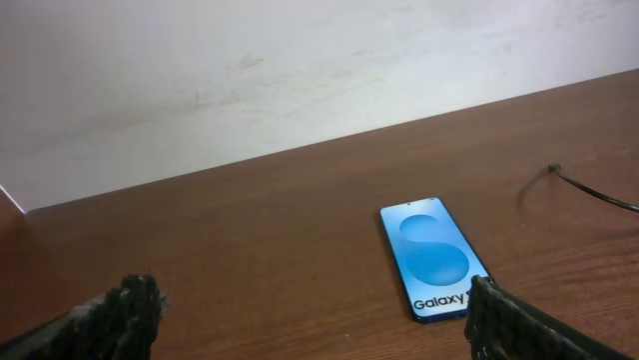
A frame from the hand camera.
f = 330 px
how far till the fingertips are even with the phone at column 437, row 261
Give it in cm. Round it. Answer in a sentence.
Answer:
Projected onto the approach axis, the distance from the fingertips to the phone at column 437, row 261 comes to 17 cm.
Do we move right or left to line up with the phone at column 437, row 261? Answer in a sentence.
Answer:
To reach the phone at column 437, row 261, the hand has to go right.
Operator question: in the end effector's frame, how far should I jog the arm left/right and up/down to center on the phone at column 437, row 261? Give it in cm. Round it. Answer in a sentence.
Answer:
To line the gripper up with the phone at column 437, row 261 in its own frame, it should move 11 cm right and 13 cm down.
